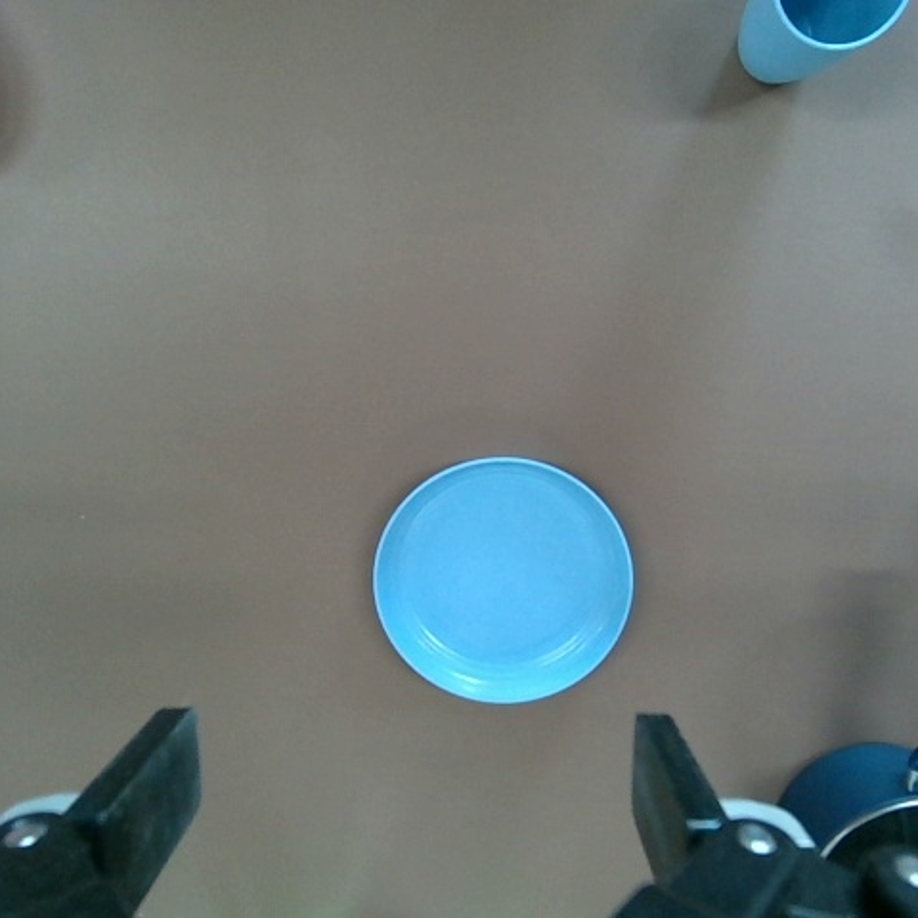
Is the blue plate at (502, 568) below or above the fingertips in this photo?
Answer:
above
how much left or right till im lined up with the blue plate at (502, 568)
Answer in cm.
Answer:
right: 3.9
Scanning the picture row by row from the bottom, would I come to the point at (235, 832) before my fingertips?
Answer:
yes
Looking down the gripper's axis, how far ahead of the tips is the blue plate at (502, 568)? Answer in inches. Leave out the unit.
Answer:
16.3
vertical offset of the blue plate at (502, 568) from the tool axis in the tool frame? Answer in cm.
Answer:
down: 7.3
